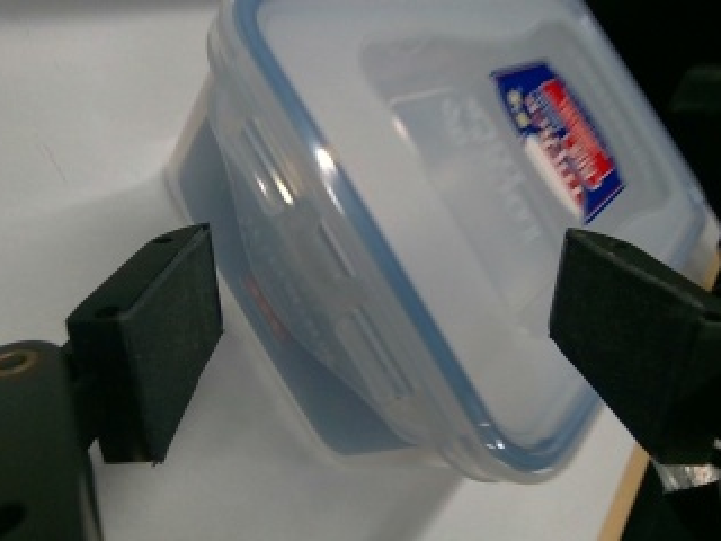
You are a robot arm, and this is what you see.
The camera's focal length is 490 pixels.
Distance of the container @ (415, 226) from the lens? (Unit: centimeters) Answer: 10.2 cm
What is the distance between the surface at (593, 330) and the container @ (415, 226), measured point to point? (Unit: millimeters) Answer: 39 mm
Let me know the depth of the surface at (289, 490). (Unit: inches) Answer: 5.3 in
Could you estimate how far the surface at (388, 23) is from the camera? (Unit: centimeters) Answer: 12.1 cm
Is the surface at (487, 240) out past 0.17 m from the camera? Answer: no
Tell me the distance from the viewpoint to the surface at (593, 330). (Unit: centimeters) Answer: 8.9 cm
